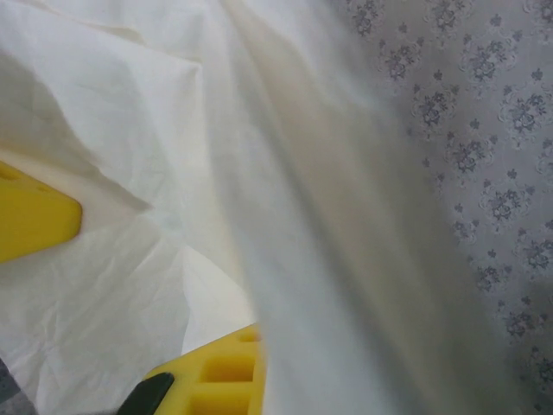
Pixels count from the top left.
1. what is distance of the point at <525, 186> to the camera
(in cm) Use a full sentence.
The depth of the point at <525, 186> is 46.7 centimeters.
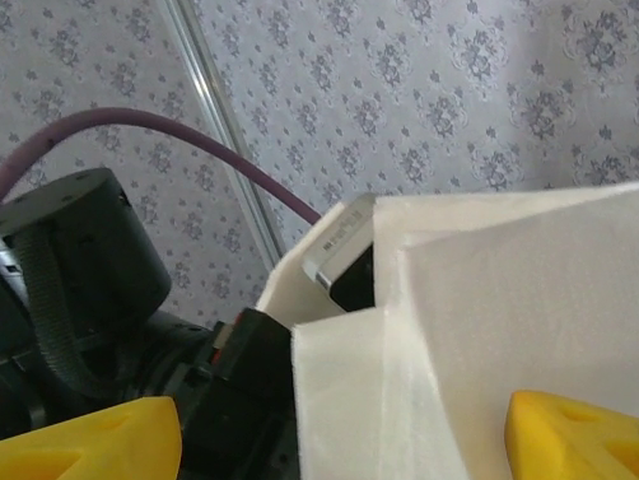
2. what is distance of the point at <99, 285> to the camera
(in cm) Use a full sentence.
The depth of the point at <99, 285> is 19.4 centimeters.
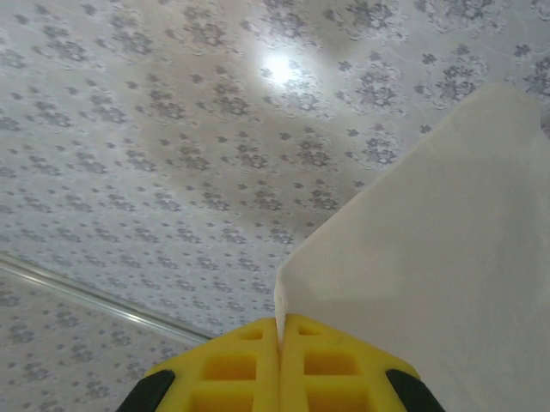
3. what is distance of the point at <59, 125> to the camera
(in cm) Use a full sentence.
The depth of the point at <59, 125> is 48.0 centimeters.
